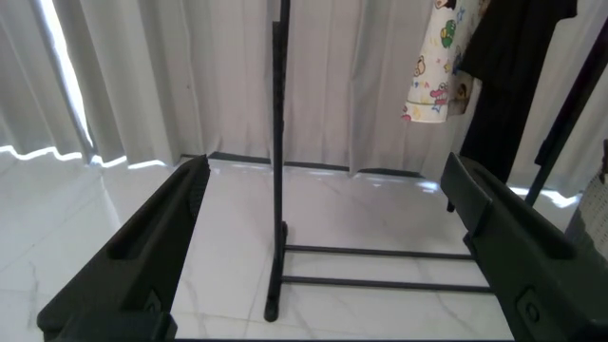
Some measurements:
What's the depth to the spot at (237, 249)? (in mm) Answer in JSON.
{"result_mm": 1087}
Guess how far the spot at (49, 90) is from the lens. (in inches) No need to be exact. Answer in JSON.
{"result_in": 55}
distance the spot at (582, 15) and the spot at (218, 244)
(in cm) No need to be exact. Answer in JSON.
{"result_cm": 160}
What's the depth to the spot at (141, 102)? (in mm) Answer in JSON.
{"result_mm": 1437}
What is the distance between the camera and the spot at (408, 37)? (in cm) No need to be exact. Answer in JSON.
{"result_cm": 131}
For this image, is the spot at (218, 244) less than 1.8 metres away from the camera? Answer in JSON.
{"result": true}
